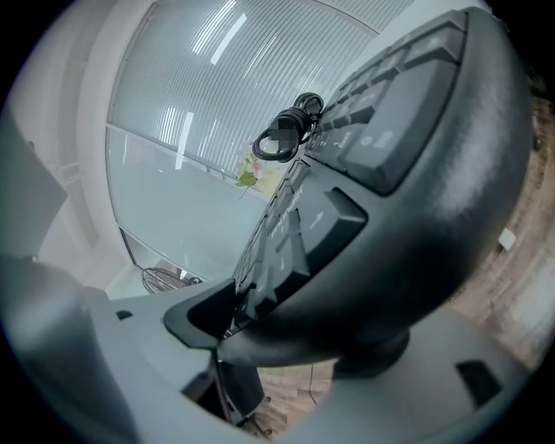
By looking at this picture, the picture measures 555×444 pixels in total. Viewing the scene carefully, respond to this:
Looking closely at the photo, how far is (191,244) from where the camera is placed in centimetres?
92.6

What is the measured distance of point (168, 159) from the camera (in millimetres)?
595

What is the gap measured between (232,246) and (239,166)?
67.1 centimetres

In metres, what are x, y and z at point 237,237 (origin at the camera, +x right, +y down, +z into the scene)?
(-0.299, 0.117, 0.849)

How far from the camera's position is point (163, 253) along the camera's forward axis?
104.8 centimetres

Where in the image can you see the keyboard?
(408, 174)

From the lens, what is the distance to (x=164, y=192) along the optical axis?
711mm

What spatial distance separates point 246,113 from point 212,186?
41.5cm

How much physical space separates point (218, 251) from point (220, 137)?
2.531 ft

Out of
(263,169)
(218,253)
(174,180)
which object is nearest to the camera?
(263,169)

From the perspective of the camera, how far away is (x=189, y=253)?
0.991 meters

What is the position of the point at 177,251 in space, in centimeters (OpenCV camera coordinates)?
(-94.8, 28.5, 99.5)

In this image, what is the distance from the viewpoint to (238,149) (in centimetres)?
57.0

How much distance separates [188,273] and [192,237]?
1.774 ft

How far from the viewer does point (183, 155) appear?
582mm

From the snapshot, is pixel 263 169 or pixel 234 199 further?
pixel 234 199

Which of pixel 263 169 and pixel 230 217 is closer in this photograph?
pixel 263 169

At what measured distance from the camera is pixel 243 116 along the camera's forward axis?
0.493 metres
